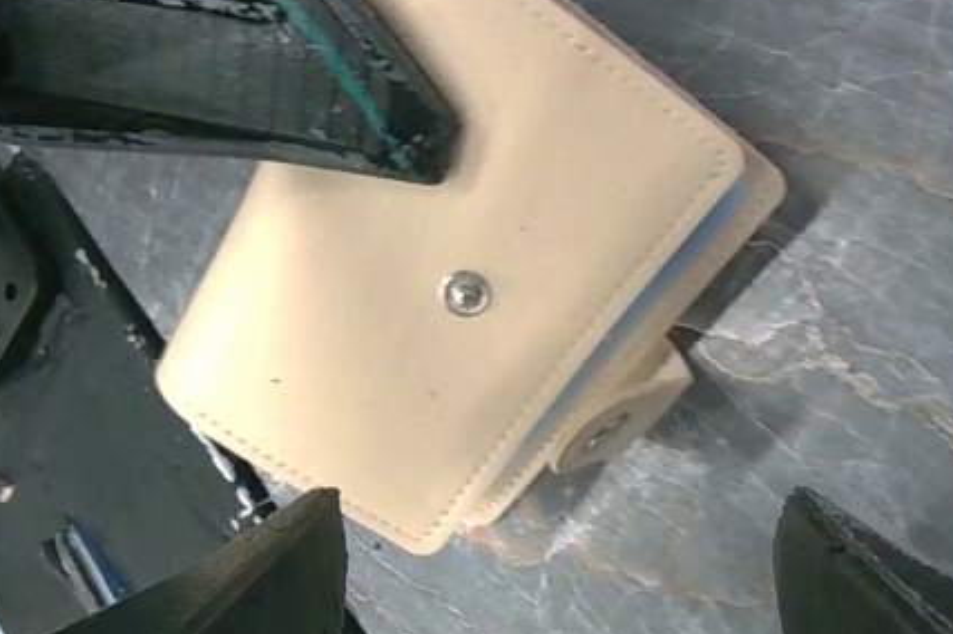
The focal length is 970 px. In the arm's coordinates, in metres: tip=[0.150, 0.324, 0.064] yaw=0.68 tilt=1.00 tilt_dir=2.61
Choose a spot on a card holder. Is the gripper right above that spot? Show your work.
Card holder: pixel (418, 351)
Going straight down, the gripper lands at: (701, 484)
Gap right in the image ≈ -0.039 m
Gap up in the image ≈ 0.026 m
Image right, in the arm's axes = (cos(yaw), sin(yaw)) = (cos(0.68), sin(0.68)) = (0.778, 0.629)
Image up, in the arm's axes = (-sin(yaw), cos(yaw)) = (-0.629, 0.778)
Move = gap right · image right + gap up · image up = -0.039 · (0.778, 0.629) + 0.026 · (-0.629, 0.778) = (-0.047, -0.004) m
Goal = tip + move = (0.150, 0.324) + (-0.047, -0.004) = (0.103, 0.320) m
Length of the move = √((-0.047)² + (-0.004)²) = 0.047 m
Lined up (within 0.02 m)? 0.047 ≥ 0.02, so no
